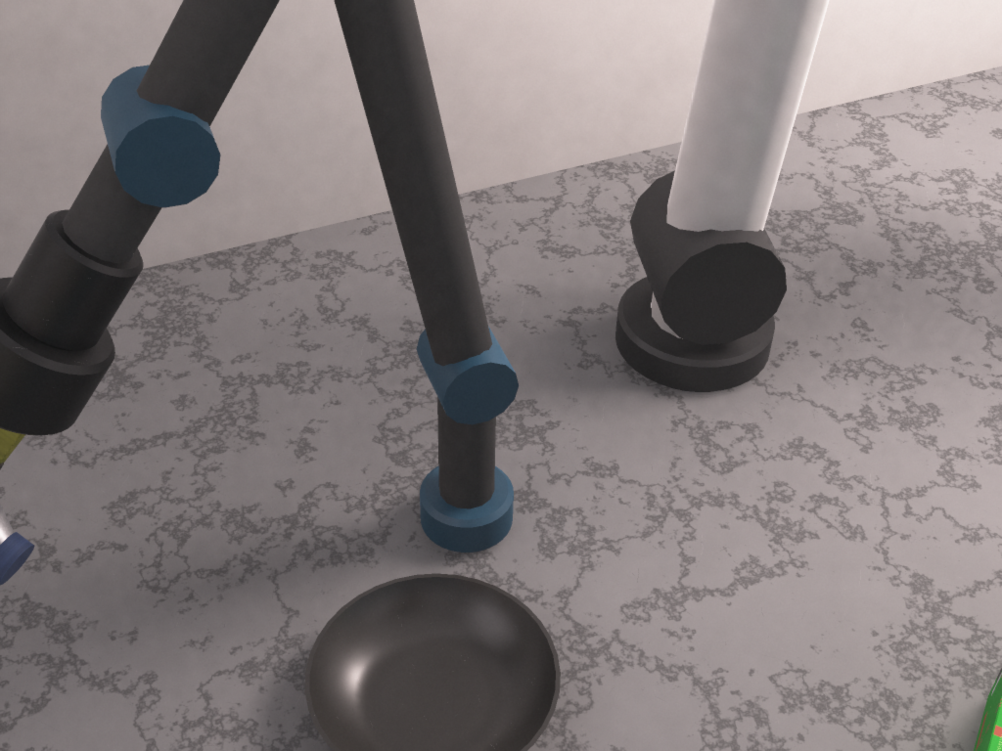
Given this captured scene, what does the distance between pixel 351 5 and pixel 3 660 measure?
50.0 centimetres

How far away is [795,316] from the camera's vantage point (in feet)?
3.70

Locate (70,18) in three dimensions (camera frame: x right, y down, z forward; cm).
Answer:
(-34.2, -28.4, 99.2)

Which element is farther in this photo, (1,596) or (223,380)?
(223,380)

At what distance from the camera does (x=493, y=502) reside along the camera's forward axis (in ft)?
2.96

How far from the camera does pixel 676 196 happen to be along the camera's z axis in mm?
982

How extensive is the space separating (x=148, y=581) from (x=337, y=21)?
0.51 metres

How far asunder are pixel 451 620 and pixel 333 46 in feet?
1.76

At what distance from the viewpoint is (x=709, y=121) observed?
92.3 cm

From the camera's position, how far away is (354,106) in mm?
1152

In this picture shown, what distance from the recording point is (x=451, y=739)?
0.79m

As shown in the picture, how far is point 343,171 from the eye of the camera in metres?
1.19

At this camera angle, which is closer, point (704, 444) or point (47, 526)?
point (47, 526)

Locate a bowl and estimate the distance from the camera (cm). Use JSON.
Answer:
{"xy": [432, 669], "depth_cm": 82.9}

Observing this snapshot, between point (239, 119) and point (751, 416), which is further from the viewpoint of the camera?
point (239, 119)

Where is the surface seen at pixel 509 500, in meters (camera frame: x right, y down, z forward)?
(0.006, 0.091, 0.906)

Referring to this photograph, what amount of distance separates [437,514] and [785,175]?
61.9 centimetres

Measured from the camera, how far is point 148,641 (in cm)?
84.6
